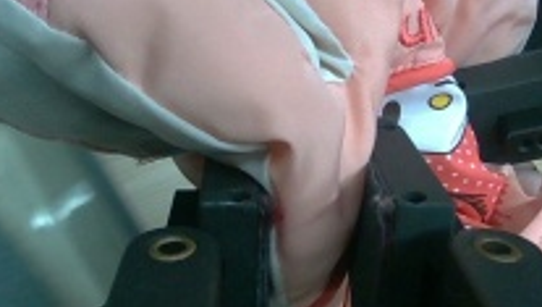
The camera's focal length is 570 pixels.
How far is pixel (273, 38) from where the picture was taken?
73 millimeters
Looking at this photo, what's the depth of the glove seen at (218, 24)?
70 millimeters
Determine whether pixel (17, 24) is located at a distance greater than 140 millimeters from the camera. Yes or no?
No
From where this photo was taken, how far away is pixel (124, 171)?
317 millimeters
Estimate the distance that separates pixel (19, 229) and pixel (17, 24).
245 millimeters
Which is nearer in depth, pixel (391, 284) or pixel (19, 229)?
Pixel (391, 284)
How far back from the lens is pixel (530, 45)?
139 millimeters
